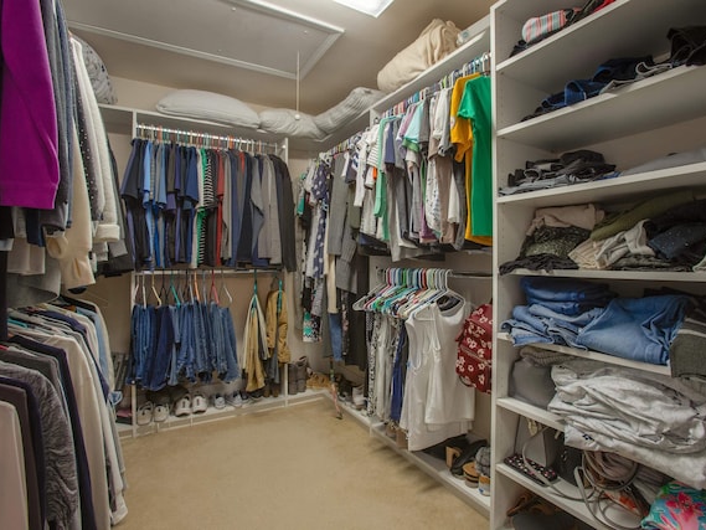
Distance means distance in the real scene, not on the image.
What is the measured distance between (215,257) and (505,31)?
2178mm

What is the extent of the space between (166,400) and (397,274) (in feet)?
6.29

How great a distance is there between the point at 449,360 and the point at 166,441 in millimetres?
1928

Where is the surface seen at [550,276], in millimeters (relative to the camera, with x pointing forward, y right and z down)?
(1442, 765, 43)

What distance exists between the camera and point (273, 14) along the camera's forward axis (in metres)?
2.01

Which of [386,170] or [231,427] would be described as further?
[231,427]

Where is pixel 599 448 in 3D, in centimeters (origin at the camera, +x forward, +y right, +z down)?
(115, 76, 57)

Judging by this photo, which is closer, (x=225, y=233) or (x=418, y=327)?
(x=418, y=327)

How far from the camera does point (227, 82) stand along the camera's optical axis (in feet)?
9.49

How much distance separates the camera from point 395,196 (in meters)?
1.97

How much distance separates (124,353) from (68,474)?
1.98 m

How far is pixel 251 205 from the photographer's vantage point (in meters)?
2.76

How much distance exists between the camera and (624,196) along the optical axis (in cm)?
136

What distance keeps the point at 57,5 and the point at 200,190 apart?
1.58 meters

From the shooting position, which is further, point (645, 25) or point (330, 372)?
point (330, 372)

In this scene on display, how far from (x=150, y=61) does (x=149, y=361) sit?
6.73 ft

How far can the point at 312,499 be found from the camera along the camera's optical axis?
1.83 m

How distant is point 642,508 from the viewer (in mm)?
1172

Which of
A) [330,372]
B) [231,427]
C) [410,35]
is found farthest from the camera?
[330,372]

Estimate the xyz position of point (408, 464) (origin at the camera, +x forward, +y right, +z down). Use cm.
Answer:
(211, 32, 113)

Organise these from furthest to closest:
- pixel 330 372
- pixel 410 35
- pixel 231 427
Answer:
1. pixel 330 372
2. pixel 231 427
3. pixel 410 35

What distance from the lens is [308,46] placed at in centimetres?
234

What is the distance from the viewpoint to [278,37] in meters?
2.25
